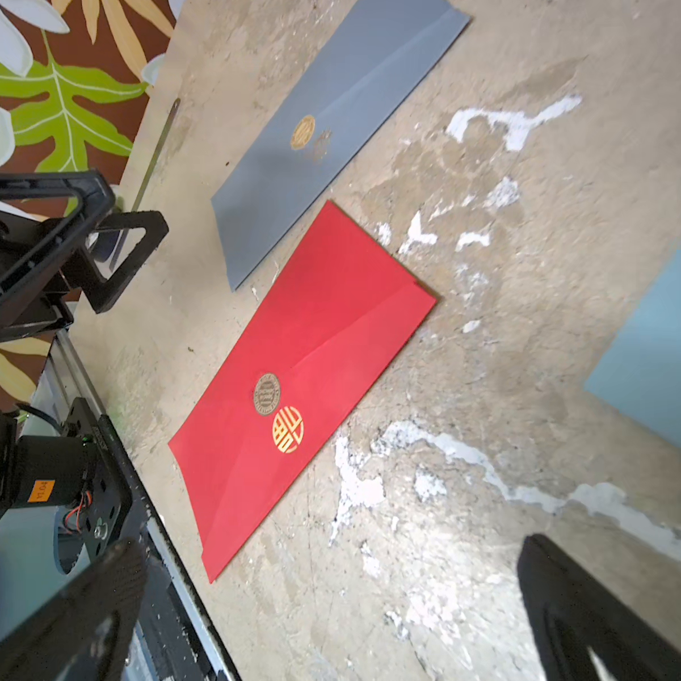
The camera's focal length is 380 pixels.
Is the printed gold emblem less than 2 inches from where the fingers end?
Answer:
nope
